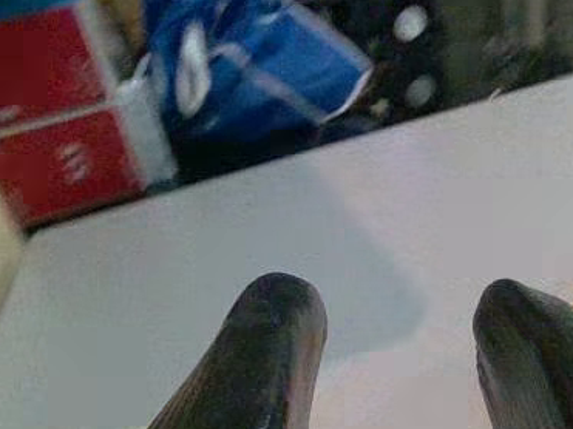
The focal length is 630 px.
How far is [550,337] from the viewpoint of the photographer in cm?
7.2

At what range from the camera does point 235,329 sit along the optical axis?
0.080 metres

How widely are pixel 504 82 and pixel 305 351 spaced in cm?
87.4

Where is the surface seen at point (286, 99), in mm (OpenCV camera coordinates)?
(1, -143, 796)

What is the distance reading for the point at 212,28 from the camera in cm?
78.5

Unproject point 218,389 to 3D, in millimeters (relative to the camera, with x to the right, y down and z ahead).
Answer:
(-7, 19, 68)

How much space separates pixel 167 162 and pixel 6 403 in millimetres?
412

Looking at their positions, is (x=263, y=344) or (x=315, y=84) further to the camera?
(x=315, y=84)

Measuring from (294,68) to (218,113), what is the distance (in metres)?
0.112

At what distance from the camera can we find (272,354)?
0.073 metres

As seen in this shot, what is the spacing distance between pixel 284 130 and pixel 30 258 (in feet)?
1.116

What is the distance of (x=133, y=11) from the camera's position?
33.71 inches

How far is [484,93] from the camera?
896mm

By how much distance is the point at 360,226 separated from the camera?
497 mm

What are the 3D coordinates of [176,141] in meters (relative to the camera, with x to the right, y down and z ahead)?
(-0.131, -0.088, 0.786)

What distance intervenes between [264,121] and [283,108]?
0.028 m

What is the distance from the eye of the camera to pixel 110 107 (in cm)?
71.4

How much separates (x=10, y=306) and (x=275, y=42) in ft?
1.473

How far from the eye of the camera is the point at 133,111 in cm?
73.0
